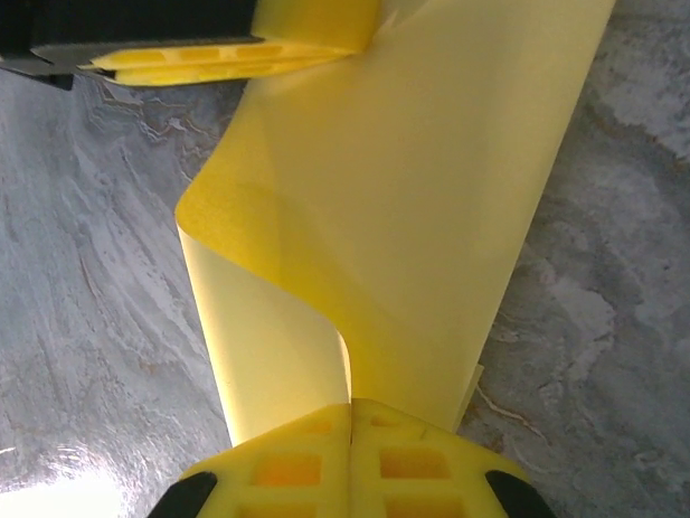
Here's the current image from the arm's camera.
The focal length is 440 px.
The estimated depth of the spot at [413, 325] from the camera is 0.095 m.
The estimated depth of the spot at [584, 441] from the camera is 0.081 m.
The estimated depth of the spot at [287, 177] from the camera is 0.116 m.
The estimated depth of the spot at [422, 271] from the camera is 0.094 m.
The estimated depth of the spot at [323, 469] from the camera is 0.066 m.
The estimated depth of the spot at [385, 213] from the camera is 0.099 m.
